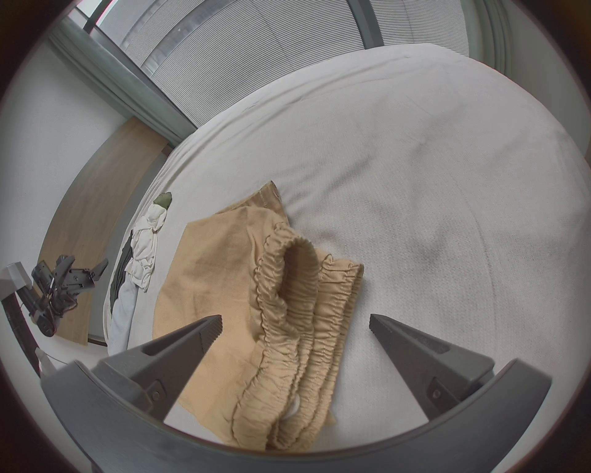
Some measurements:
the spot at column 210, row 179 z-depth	326 millimetres
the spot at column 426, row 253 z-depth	98 millimetres
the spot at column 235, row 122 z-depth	462 millimetres
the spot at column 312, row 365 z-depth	86 millimetres
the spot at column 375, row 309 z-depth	100 millimetres
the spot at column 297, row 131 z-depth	254 millimetres
